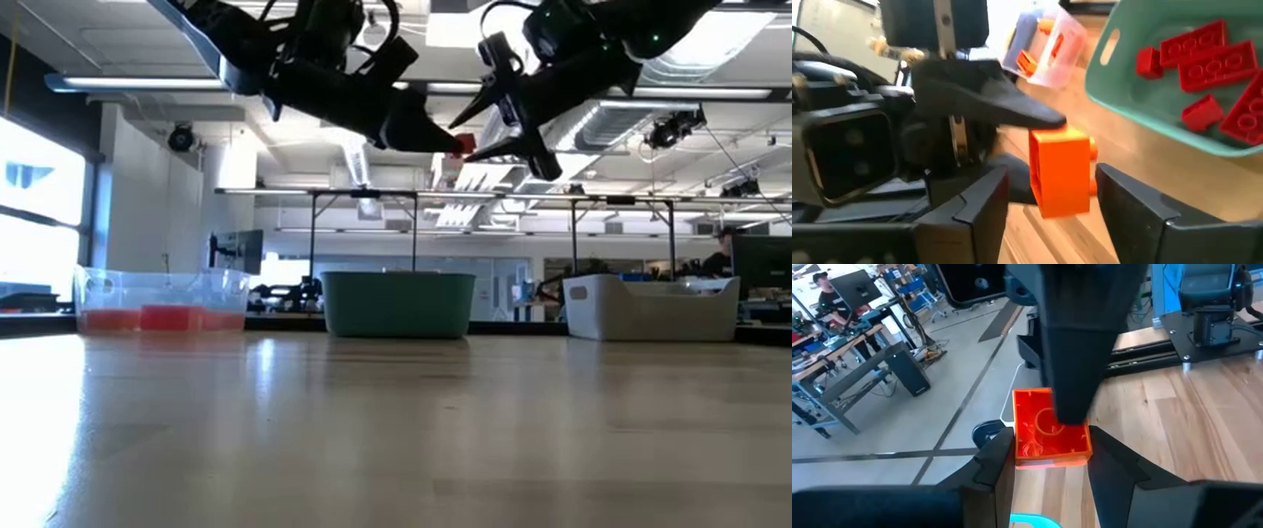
- Does the block at (x=1061, y=173) sit beyond the 200 mm mark from the camera? Write 1 for yes and 0 for no.
= 0
- I'd like the distance from the camera to the spot at pixel (x=1238, y=145). Answer in millimeters.
= 234
- the spot at pixel (x=966, y=170) or the spot at pixel (x=1066, y=174) nearer to camera
= spot at pixel (x=1066, y=174)
- Measured from the camera, is the spot at pixel (x=1028, y=71) farther than the spot at pixel (x=954, y=203)? Write 1 for yes and 0 for no.
= 1
- does the spot at pixel (x=1045, y=59) sit closer to the lens than the spot at pixel (x=1153, y=165) does
Write 1 for yes and 0 for no.
= 0
- What's the straight distance from the block at (x=1061, y=173) over to the spot at pixel (x=954, y=203) in millimeters?
= 51
- If you stretched a string from the spot at pixel (x=1045, y=59) straight to the spot at pixel (x=966, y=170), how long would it be in millimeters?
= 305
